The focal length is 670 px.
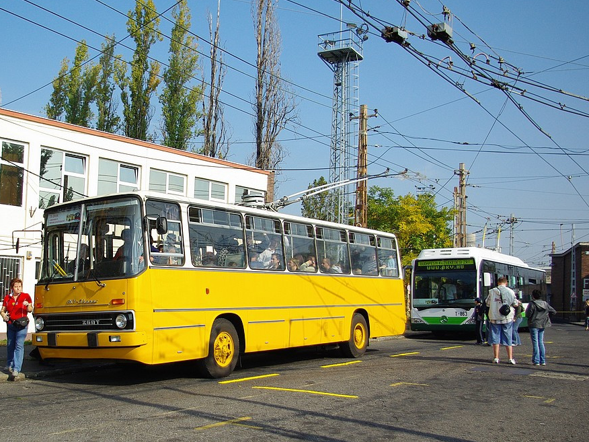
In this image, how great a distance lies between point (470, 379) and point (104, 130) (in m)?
26.0

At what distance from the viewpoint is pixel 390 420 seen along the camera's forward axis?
7.67 m

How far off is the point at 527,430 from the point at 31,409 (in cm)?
590

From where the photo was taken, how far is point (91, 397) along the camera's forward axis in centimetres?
946

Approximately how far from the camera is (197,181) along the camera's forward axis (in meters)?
26.7

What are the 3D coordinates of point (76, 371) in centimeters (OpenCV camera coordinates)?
(-412, 284, 1278)

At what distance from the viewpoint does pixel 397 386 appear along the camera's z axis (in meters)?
10.4

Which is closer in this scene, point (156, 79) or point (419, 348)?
point (419, 348)

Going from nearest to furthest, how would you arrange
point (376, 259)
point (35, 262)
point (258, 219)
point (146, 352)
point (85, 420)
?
point (85, 420) → point (146, 352) → point (258, 219) → point (376, 259) → point (35, 262)

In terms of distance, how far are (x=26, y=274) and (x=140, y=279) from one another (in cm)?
1217

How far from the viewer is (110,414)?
7941 millimetres

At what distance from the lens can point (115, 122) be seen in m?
33.4

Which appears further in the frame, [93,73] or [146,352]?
[93,73]

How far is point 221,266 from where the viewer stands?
11.9 m

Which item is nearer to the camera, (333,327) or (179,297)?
(179,297)

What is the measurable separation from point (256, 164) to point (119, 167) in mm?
11048

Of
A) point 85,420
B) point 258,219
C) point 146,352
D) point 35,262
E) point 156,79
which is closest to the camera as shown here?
point 85,420

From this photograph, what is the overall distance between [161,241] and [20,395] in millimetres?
3002

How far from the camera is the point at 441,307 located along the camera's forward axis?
78.3ft

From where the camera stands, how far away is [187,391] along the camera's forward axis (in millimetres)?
9870

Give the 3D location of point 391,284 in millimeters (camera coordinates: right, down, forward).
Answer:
(2604, 1693, 18017)

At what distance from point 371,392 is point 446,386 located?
1.52 m

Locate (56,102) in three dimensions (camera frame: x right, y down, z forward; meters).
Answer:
(-11.86, -5.90, 33.39)
